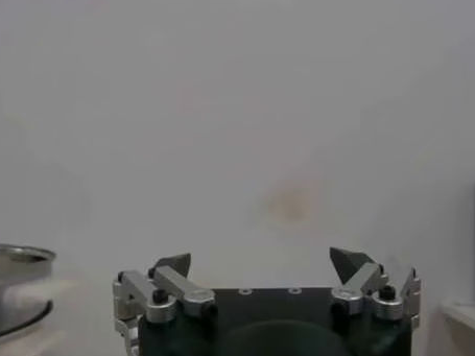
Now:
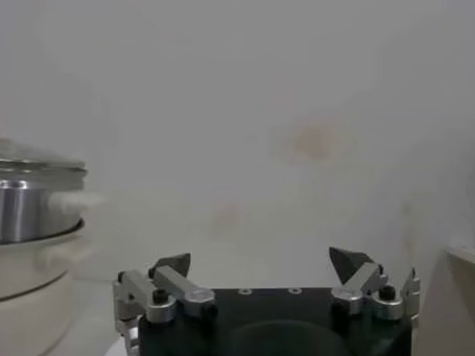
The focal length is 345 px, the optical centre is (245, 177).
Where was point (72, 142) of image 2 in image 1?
[60, 221]
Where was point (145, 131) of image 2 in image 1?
[128, 205]
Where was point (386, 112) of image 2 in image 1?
[361, 169]
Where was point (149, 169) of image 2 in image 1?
[133, 242]
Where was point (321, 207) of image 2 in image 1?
[304, 269]
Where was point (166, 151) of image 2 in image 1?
[149, 224]
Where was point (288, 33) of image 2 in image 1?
[258, 103]
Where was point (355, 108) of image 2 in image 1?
[329, 168]
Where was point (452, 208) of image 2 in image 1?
[441, 261]
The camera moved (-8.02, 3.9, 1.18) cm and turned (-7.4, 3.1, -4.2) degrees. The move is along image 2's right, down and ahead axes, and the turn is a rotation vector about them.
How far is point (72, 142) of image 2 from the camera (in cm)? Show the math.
In image 1: (60, 221)
Lens distortion: small
Corrected for the turn = (60, 221) rotated by (7.4, -3.1, 4.2) degrees = (35, 162)
Parallax in x = 35 - 72 = -37 px
Pixels from centre = 35 - 245 = -210 px
Depth = (focal length * move right - pixels from centre * move ahead) / parallax = (345 * (-8.02) - (-210) * 1.18) / (-37) = (-2766.9 - (-247.8)) / (-37) = -2519.1 / (-37) = 68.1 cm
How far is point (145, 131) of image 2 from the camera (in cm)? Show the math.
In image 1: (128, 205)
Lens distortion: small
Corrected for the turn = (128, 205) rotated by (7.4, -3.1, 4.2) degrees = (107, 151)
Parallax in x = 107 - 145 = -38 px
Pixels from centre = 107 - 245 = -138 px
Depth = (focal length * move right - pixels from centre * move ahead) / parallax = (345 * (-8.02) - (-138) * 1.18) / (-38) = (-2766.9 - (-162.84)) / (-38) = -2604.06 / (-38) = 68.5 cm
